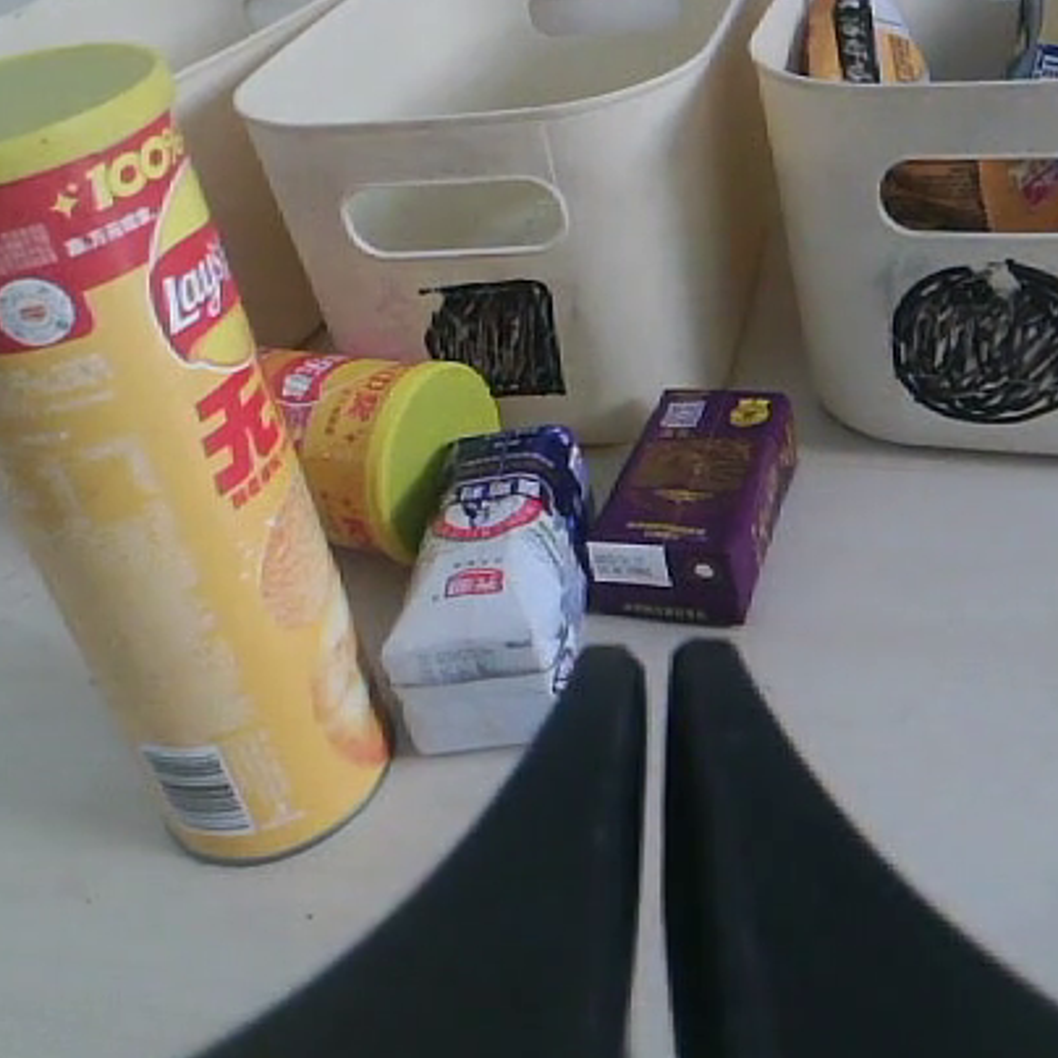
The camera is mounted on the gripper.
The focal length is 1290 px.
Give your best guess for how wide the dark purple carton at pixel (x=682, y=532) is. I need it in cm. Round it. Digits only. 5
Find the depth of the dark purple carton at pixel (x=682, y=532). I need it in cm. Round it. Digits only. 40
